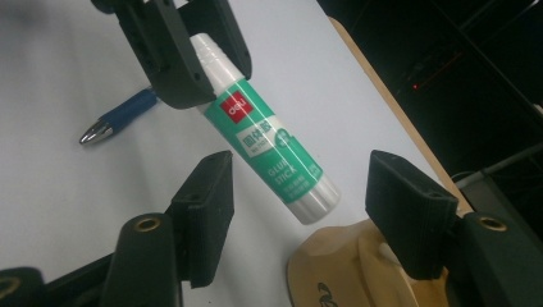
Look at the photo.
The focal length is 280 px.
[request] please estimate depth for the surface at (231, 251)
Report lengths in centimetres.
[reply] about 16.2 cm
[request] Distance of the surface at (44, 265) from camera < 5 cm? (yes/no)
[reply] no
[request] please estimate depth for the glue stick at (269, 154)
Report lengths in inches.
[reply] about 4.4 in
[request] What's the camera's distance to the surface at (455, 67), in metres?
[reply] about 1.712 m
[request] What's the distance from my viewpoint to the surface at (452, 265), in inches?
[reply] about 2.7 in
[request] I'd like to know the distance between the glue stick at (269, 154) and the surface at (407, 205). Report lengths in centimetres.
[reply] about 5.4 cm
